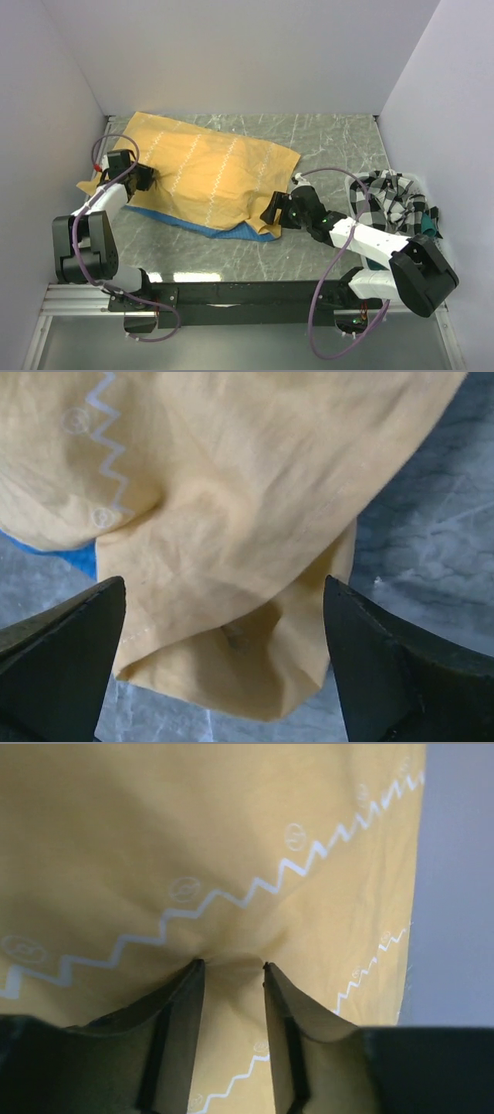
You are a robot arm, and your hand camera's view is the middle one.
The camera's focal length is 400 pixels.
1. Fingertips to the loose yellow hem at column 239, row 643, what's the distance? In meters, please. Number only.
0.068
